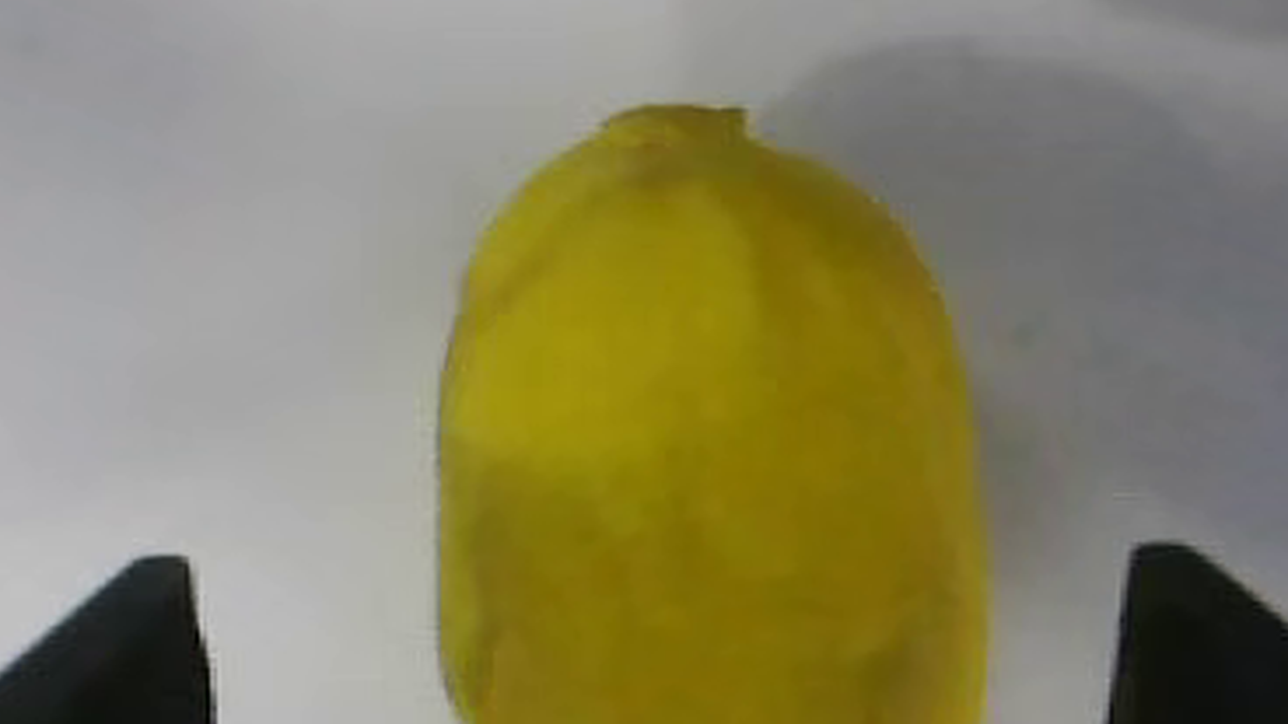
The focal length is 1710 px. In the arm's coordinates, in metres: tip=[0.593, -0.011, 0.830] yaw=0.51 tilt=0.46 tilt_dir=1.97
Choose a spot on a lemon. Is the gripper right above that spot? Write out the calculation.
Lemon: pixel (715, 508)
Going straight down, the gripper lands at: (651, 655)
Gap right in the picture ≈ 0.004 m
Gap up in the picture ≈ 0.010 m
Picture right, in the arm's axes = (cos(yaw), sin(yaw)) = (cos(0.51), sin(0.51)) = (0.873, 0.488)
Picture up, in the arm's axes = (-sin(yaw), cos(yaw)) = (-0.488, 0.873)
Move = gap right · picture right + gap up · picture up = 0.004 · (0.873, 0.488) + 0.010 · (-0.488, 0.873) = (-0.001, 0.011) m
Goal = tip + move = (0.593, -0.011) + (-0.001, 0.011) = (0.592, 0.000) m
Distance to move = √((-0.001)² + 0.011²) = 0.011 m
Lined up (within 0.02 m)? 0.011 < 0.02, so yes
